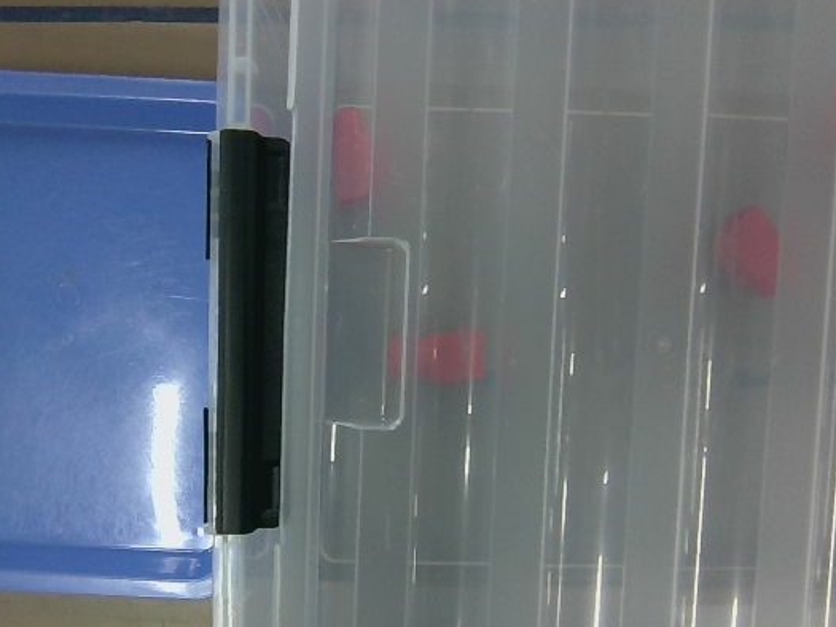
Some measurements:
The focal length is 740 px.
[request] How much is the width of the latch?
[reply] ~31 mm
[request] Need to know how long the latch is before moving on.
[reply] ~175 mm
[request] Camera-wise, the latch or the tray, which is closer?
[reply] the latch
